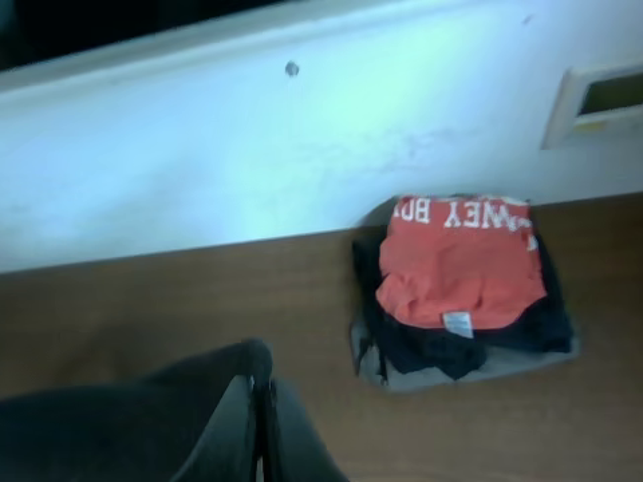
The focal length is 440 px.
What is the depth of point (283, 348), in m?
0.683
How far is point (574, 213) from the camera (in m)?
0.715
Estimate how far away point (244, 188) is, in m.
0.726
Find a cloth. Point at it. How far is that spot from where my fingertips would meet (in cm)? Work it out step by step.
Where the fingertips would meet: at (257, 399), depth ~ 9.5 cm
Cloth: at (460, 259), depth ~ 59.4 cm
Forward = object depth - fingertip depth = 59.4 - 9.5 = 49.9 cm
Right of the fingertips ~ 27.6 cm
Down from the fingertips ~ -0.8 cm
Distance = sqrt(forward**2 + right**2 + down**2) = sqrt(49.9**2 + 27.6**2 + (-0.8)**2) = 57.0 cm
